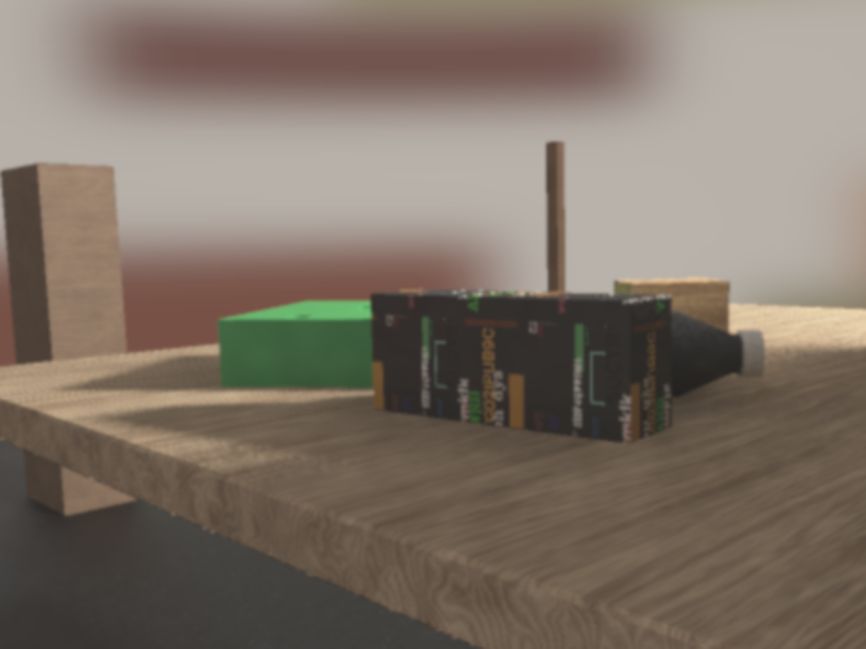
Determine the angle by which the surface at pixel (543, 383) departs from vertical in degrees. 0°.
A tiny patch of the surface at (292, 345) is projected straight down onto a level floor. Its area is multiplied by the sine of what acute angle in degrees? 0°.
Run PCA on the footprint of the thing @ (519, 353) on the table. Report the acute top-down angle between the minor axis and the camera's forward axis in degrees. 40°.
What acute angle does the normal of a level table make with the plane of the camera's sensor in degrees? 5°.
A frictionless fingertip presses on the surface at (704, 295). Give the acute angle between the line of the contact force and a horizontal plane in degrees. 0°.
